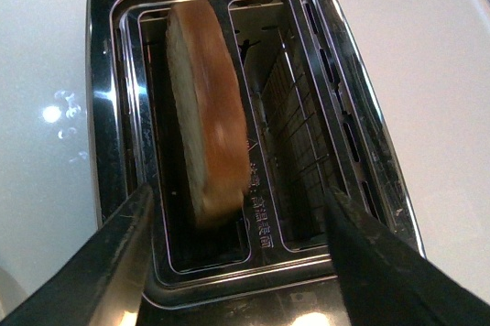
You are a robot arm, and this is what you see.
> Would turning the camera to the right make the white toaster drift toward the edge of the frame?
yes
> If the hand sits mid-frame, which side of it, left or right, has more room to spare because of the white toaster?
right
